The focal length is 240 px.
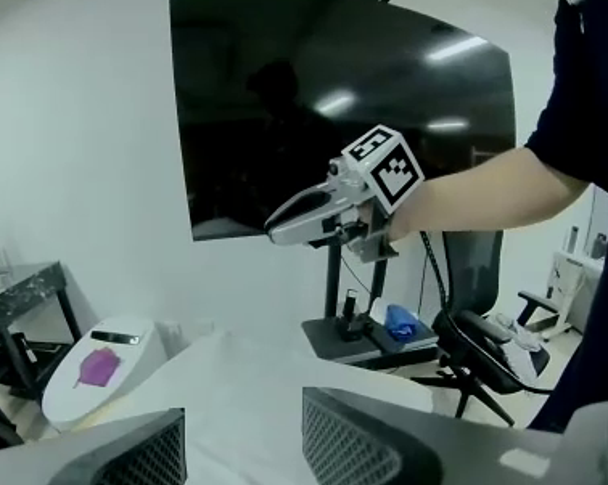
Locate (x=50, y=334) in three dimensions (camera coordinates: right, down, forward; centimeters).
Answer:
(-150.5, 52.9, 89.0)

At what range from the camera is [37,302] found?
0.683 meters

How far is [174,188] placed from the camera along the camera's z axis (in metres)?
0.992

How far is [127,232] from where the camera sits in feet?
3.188

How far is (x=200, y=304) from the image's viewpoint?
113.7 centimetres

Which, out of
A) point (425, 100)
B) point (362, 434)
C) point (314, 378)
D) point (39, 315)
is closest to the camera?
point (362, 434)

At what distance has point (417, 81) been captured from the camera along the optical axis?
2.285 ft

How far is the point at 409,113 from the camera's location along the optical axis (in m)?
0.710

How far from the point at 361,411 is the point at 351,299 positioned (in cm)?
82.5

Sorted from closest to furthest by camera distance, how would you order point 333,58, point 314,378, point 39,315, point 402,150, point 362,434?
point 362,434 < point 402,150 < point 314,378 < point 333,58 < point 39,315

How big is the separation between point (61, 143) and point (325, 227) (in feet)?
4.475

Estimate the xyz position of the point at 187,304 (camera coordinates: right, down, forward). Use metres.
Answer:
(-0.593, 0.315, 1.120)

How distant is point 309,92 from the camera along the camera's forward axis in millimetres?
625

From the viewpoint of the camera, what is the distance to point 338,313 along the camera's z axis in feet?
3.199

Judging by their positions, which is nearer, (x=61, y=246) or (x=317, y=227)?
(x=317, y=227)

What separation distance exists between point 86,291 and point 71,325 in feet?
0.855

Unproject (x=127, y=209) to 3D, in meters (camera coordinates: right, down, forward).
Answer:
(-0.810, -0.182, 0.952)

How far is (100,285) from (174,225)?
0.558 meters

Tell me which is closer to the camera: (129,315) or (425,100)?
(425,100)

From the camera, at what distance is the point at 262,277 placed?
1.180 meters

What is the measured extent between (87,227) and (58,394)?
0.806 meters

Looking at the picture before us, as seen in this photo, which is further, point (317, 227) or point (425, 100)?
point (425, 100)

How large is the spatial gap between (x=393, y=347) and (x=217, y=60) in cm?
101.3
